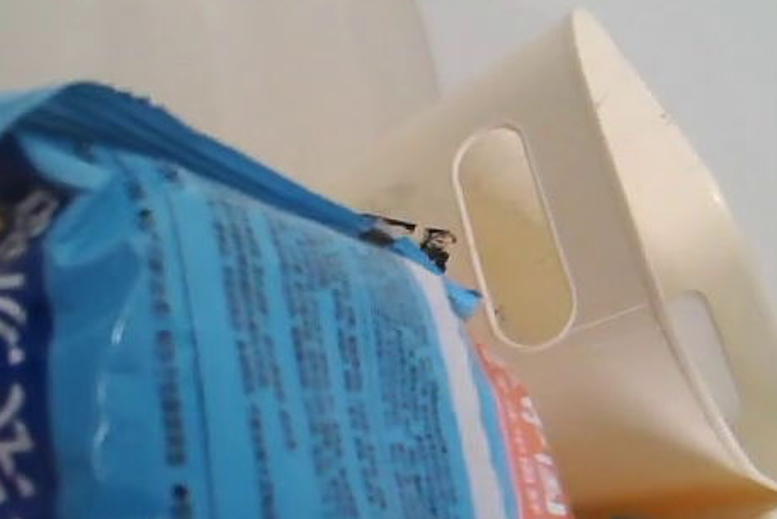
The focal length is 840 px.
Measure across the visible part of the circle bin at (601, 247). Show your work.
True size ≈ 18.0 cm
Edge pixels: (453, 95), (762, 506)
Size in pixels = √((762 − 453)² + (506 − 95)²) = 514 px
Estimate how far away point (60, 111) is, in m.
0.10
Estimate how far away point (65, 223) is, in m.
0.09
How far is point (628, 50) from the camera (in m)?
0.54
